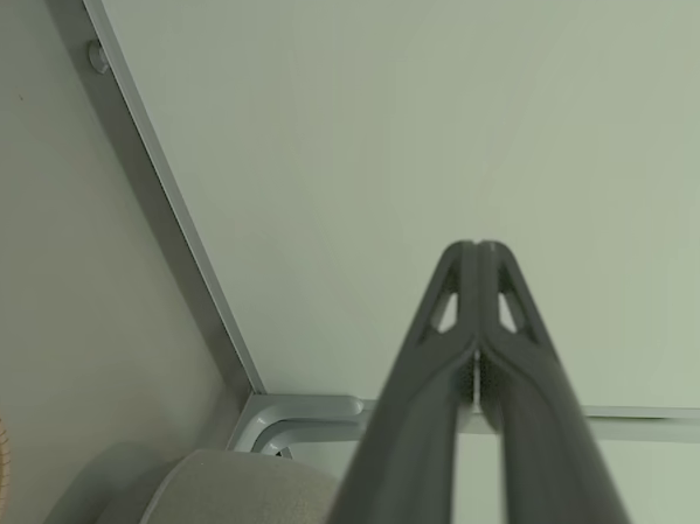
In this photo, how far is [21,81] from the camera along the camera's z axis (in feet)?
2.09

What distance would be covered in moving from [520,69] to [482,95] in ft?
0.16

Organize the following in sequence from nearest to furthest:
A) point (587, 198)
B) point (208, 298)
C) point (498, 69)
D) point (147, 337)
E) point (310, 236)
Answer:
point (498, 69)
point (587, 198)
point (310, 236)
point (147, 337)
point (208, 298)

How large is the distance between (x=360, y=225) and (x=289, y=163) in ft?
0.38

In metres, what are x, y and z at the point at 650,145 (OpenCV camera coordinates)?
(0.315, -0.123, 0.545)

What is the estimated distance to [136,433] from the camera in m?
0.82

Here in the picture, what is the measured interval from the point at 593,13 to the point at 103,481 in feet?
2.53

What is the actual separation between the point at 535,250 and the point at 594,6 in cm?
29.7

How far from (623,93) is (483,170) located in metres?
0.17

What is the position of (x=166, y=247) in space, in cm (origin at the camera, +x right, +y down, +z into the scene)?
(-25.3, -2.3, 87.9)

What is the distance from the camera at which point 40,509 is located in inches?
26.82

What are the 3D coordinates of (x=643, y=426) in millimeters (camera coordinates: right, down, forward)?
(450, 256, 822)

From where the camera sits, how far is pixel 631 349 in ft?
2.43

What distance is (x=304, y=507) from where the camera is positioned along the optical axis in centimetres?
64.4

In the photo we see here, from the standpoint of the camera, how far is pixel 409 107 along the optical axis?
601mm

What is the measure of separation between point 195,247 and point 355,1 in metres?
0.41

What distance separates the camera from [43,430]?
2.242ft

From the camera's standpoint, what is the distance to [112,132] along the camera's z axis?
766 mm

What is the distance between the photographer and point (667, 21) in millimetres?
465

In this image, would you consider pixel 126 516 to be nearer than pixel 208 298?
Yes

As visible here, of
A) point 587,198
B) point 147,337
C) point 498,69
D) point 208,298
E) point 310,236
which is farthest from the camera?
point 208,298

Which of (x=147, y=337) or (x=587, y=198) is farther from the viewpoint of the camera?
(x=147, y=337)
